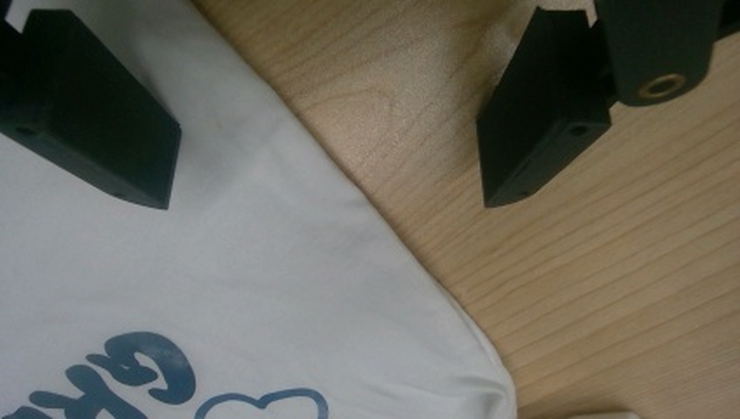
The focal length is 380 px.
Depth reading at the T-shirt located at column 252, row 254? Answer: Approximately 4.7 in.
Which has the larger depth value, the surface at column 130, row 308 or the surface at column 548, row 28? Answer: The surface at column 130, row 308.
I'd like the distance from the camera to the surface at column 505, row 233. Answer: Approximately 4.6 in.
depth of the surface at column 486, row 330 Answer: Approximately 5.3 in.
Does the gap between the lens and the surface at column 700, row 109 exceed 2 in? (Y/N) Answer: Y.
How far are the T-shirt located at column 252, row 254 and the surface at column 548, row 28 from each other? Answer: Approximately 3.9 in.
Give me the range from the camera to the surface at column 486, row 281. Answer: Approximately 4.9 in.
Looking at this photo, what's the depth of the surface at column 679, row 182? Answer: Approximately 4.3 in.
